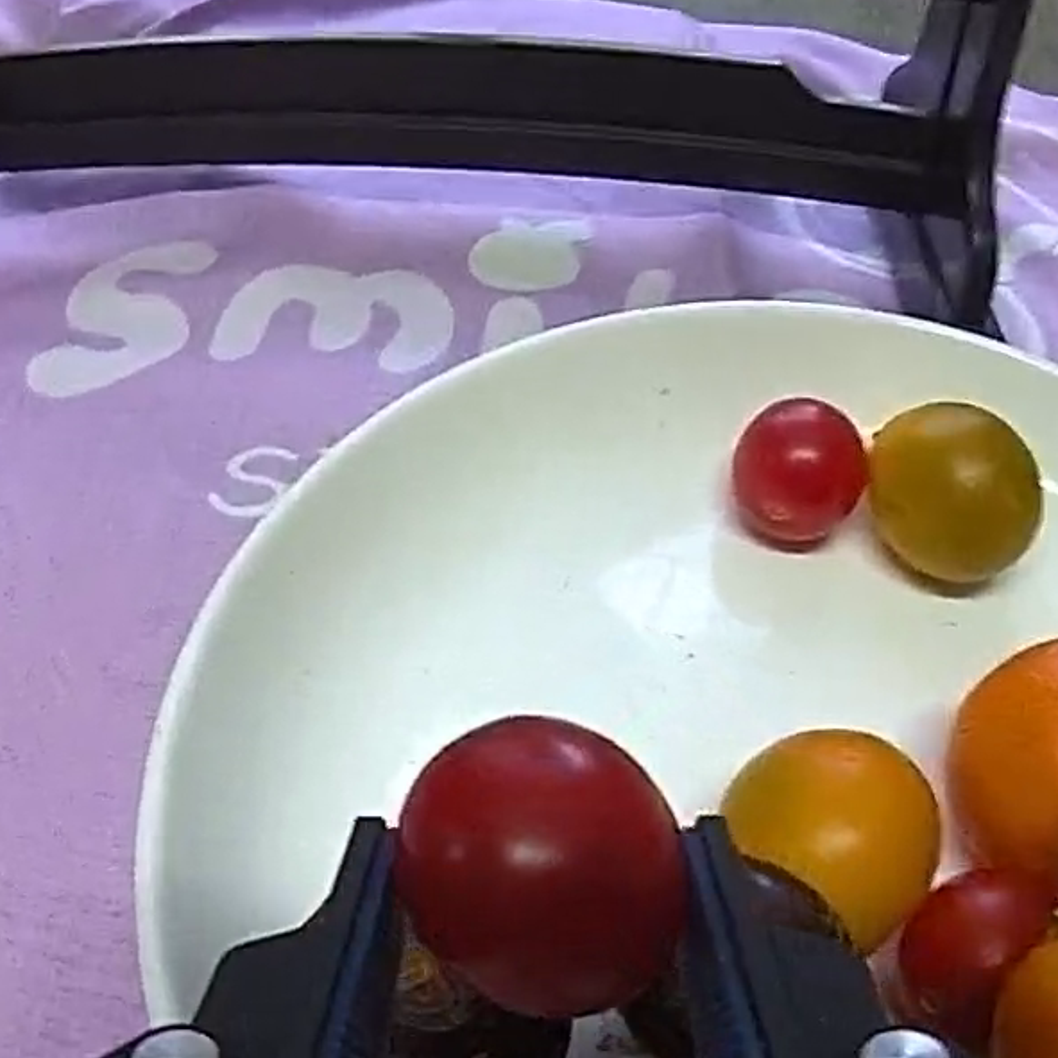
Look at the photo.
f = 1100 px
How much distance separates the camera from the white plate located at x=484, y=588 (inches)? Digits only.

8.7

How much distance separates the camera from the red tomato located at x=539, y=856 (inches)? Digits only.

4.1

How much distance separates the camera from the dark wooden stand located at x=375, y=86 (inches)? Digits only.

11.5

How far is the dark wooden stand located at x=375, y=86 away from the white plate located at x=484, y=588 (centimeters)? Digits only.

16.4

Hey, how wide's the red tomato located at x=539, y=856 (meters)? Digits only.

0.029

